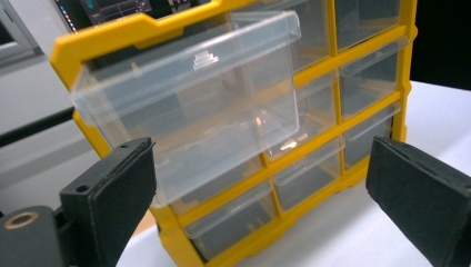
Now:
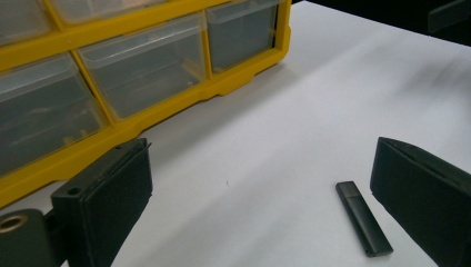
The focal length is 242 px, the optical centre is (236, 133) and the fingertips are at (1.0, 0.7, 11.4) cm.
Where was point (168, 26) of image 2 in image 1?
[321, 150]
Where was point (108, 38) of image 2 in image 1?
[288, 166]
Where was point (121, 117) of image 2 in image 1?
[284, 210]
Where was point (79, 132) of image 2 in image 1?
[259, 223]
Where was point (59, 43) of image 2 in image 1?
[265, 175]
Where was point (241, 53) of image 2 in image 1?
[365, 151]
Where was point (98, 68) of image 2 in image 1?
[283, 185]
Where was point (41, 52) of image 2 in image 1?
[257, 181]
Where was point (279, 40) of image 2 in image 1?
[396, 135]
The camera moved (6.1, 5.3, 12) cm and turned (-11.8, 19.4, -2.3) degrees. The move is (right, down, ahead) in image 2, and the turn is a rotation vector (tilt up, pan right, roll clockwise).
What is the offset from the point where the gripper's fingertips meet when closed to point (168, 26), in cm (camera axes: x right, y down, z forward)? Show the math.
In image 1: (321, 150)
Lens distortion: small
Without the rotation = (321, 150) rotated by (11.8, -19.4, 2.3) degrees = (236, 102)
Disparity in y = 102 − 26 = 76 px
Pixels from centre = 102 − 133 = -31 px
Depth = (focal length × move down − pixels from centre × move ahead) / disparity = (242 × 5.3 − (-31) × 12) / 76 = (1282.6 − (-372)) / 76 = 1654.6 / 76 = 21.8 cm
Right of the camera = (x − centre x) × depth / focal length = (168 − 236) × 21.8 / 242 = -6.1 cm
Down from the camera = (y − centre y) × depth / focal length = (26 − 133) × 21.8 / 242 = -9.6 cm
From the fingertips = (right, down, depth) − fingertips = (-6.1, -9.6, 21.8) − (1.0, 0.7, 11.4) = (-7.1, -10.3, 10.4) cm
Between the fingers? no
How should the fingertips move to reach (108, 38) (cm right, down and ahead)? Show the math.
In image 1: (288, 166)
Lens distortion: small
Without the rotation = (288, 166) rotated by (11.8, -19.4, 2.3) degrees = (204, 116)
Disparity in x = 204 − 108 = 96 px
Pixels from centre = 204 − 236 = -32 px
Depth = (focal length × move right − pixels from centre × move ahead) / disparity = (242 × 6.1 − (-32) × 12) / 96 = (1476.2 − (-384)) / 96 = 1860.2 / 96 = 19.4 cm
Right of the camera ≈ -10.4 cm
Down from the camera ≈ -7.7 cm
From the fingertips = (right, down, depth) − fingertips = (-10.4, -7.7, 19.4) − (1.0, 0.7, 11.4) = (-11.4, -8.4, 8.0) cm
Between the fingers? no
